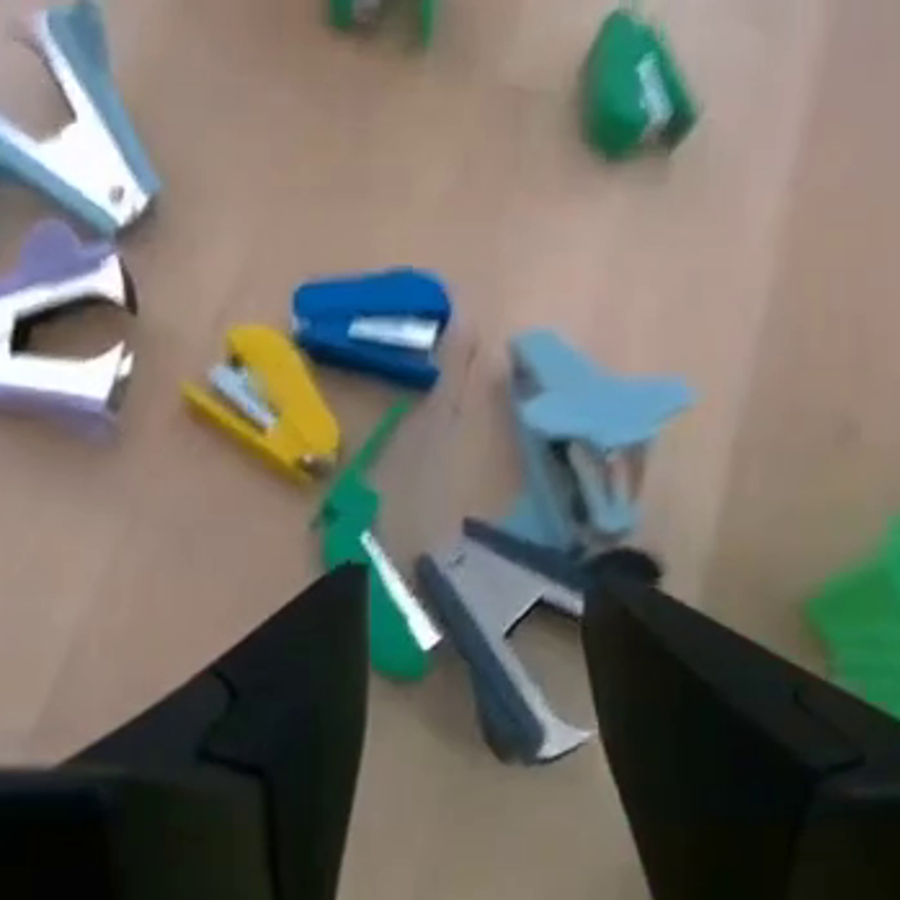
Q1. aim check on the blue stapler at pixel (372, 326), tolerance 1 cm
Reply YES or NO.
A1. NO

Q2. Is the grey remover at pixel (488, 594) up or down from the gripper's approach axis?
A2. Move the gripper down.

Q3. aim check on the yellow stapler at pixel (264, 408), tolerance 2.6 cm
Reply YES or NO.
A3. NO

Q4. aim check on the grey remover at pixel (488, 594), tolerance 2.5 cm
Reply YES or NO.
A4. NO

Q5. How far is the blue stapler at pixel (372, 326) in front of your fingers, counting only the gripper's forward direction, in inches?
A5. 4.2 in in the pointing direction.

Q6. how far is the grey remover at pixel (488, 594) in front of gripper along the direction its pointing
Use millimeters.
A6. About 72 mm.

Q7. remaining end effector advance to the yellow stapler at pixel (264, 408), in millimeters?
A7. 93 mm along the approach axis.

